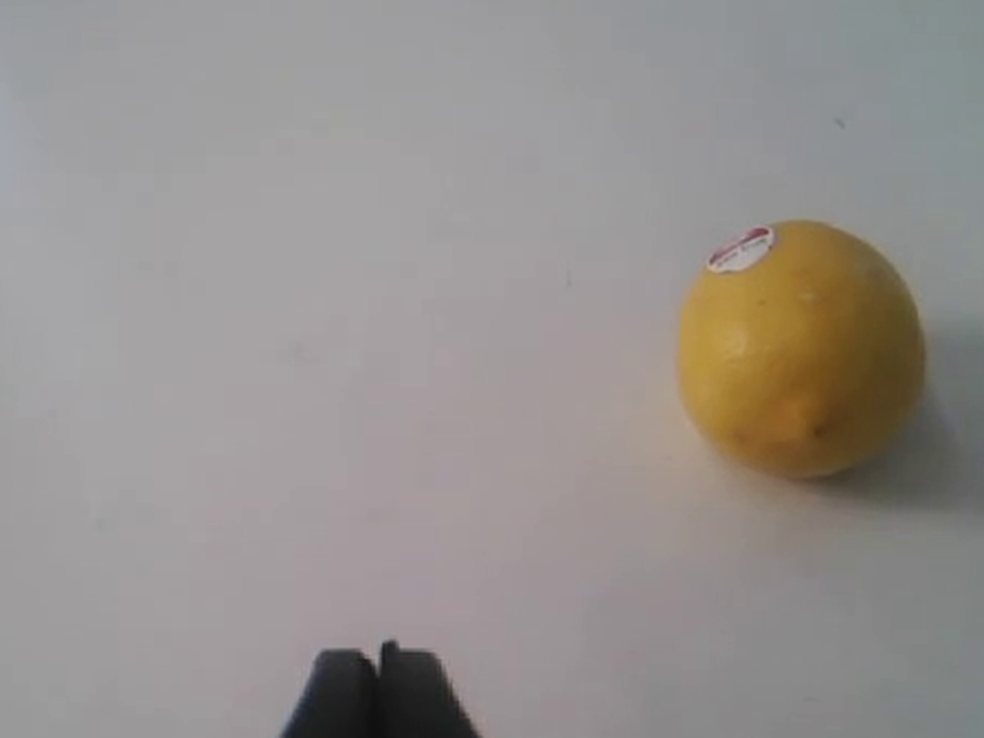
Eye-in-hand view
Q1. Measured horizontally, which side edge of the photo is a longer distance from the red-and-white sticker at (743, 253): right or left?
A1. left

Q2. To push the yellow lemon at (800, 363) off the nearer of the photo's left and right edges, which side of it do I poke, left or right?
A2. left

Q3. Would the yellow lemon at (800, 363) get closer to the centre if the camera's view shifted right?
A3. yes

